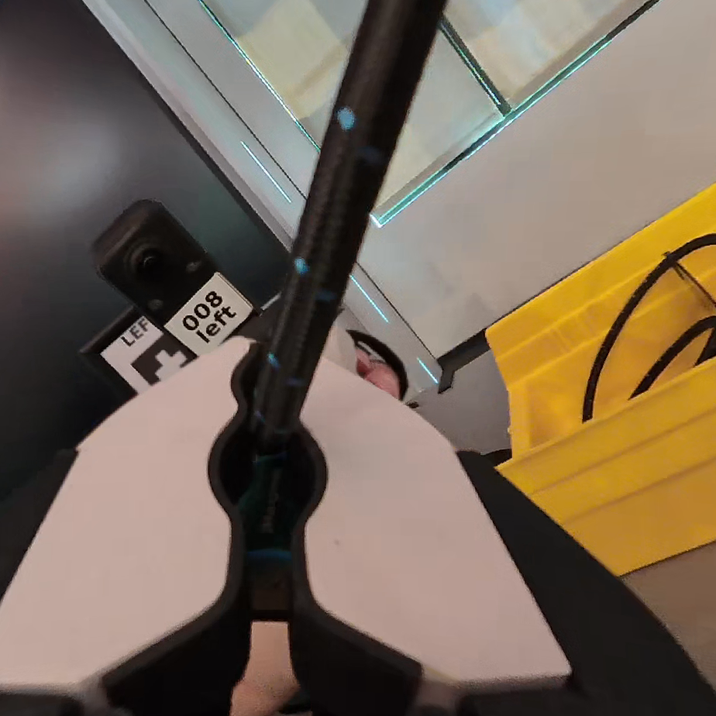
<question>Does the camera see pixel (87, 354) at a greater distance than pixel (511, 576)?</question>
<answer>yes</answer>
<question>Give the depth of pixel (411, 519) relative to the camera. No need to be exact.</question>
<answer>8 cm</answer>
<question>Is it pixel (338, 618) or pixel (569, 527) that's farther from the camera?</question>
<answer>pixel (569, 527)</answer>
